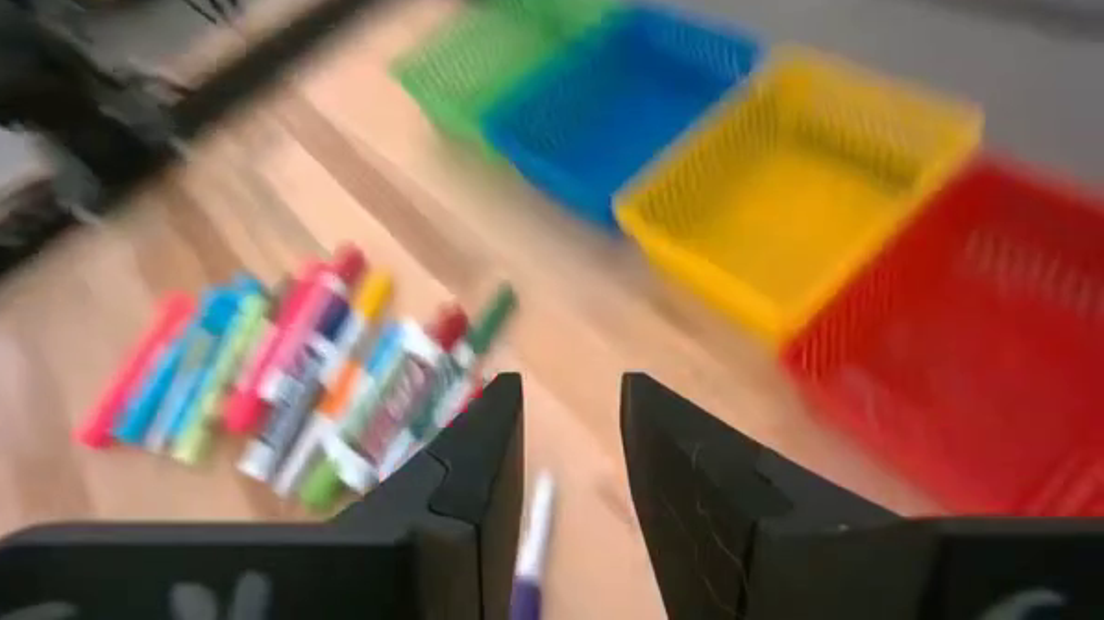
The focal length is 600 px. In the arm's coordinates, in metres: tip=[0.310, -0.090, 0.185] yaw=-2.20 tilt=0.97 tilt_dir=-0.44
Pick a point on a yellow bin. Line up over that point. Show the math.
Yellow bin: pixel (785, 187)
Spot straight below the gripper: (653, 571)
Offset right in the picture ≈ 0.106 m
Offset up in the picture ≈ 0.212 m
Picture right, in the arm's axes = (cos(yaw), sin(yaw)) = (cos(-2.20), sin(-2.20)) = (-0.589, -0.808)
Picture up, in the arm's axes = (-sin(yaw), cos(yaw)) = (0.808, -0.589)
Move = offset right × picture right + offset up × picture up = 0.106 × (-0.589, -0.808) + 0.212 × (0.808, -0.589) = (0.109, -0.211) m
Target = tip + move = (0.310, -0.090) + (0.109, -0.211) = (0.419, -0.301) m
Distance to move = √(0.109² + (-0.211)²) = 0.237 m
Lined up before the move (within 0.02 m)? 0.237 ≥ 0.02, so no
